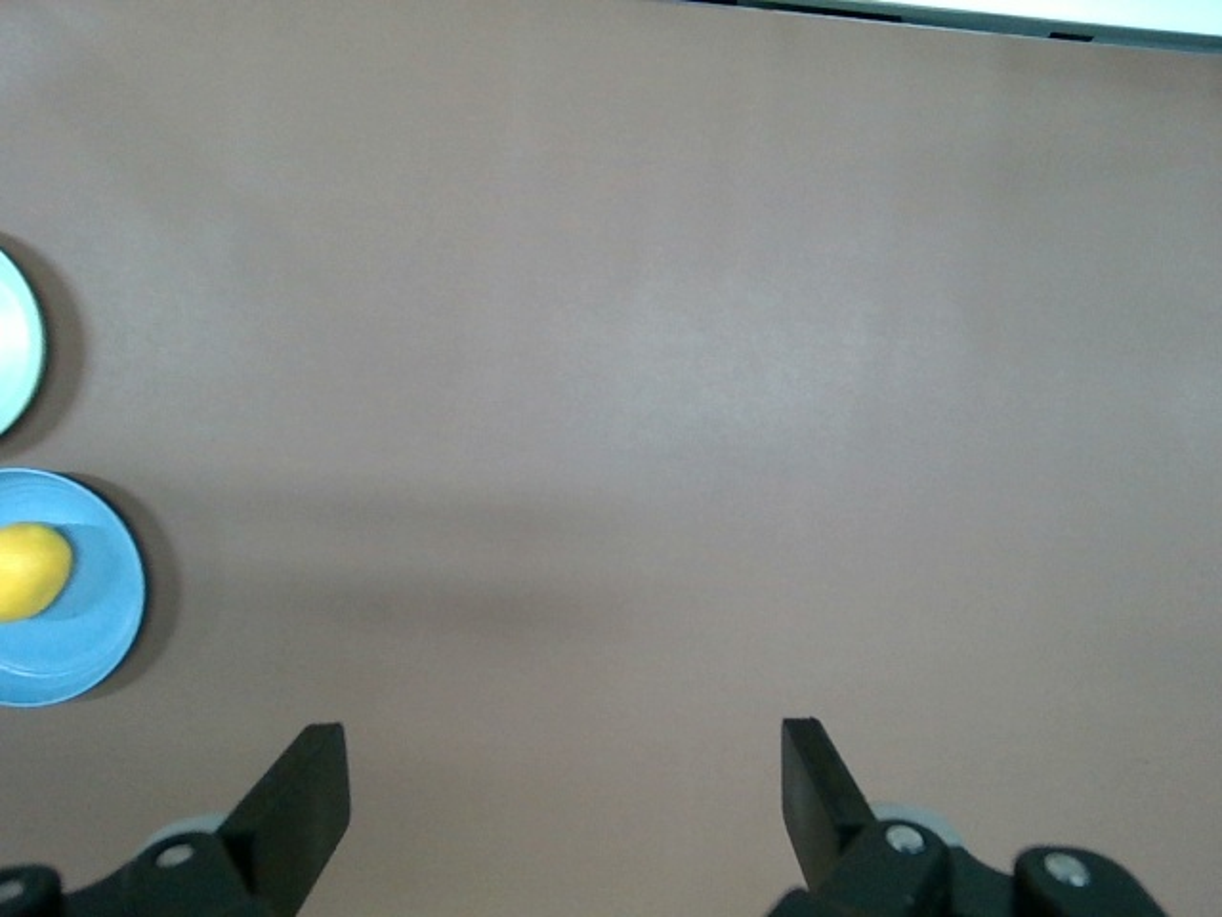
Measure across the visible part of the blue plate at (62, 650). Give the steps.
Actual size ≈ 18.4 cm
Opposite edges: (72, 480), (72, 696)
Size in the image = 696 - 480 = 216 px
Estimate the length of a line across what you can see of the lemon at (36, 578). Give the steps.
Actual size ≈ 7.2 cm
Opposite edges: (36, 524), (36, 614)
Size in the image = 614 - 524 = 90 px
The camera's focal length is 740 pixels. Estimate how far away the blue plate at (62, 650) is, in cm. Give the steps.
Distance = focal length × actual size / size in the image = 740 × 18.4 / 216 = 63.0 cm
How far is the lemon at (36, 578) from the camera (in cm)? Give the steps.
Distance = focal length × actual size / size in the image = 740 × 7.2 / 90 = 59.2 cm
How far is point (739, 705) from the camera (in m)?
0.639
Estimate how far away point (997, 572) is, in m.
0.631
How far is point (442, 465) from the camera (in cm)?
63.0
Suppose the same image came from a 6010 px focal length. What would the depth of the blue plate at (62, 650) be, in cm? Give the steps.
Distance = focal length × actual size / size in the image = 6010 × 18.4 / 216 = 512.0 cm
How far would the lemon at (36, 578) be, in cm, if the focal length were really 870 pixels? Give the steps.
Distance = focal length × actual size / size in the image = 870 × 7.2 / 90 = 69.6 cm
